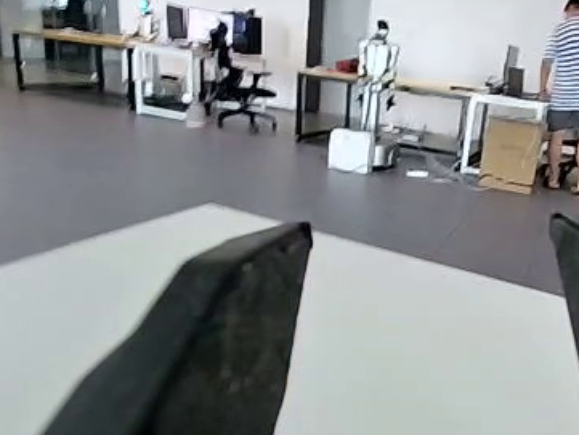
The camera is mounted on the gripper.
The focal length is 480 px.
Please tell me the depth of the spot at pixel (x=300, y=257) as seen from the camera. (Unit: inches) Roughly 3.8 in.
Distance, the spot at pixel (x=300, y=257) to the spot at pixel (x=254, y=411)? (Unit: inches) Roughly 1.2 in.
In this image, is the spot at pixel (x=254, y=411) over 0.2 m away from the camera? Nope.
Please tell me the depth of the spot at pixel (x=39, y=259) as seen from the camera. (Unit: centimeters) Roughly 56.4 cm.
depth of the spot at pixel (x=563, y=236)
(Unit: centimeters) Roughly 8.0 cm.
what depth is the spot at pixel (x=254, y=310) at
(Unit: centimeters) Roughly 7.6 cm.
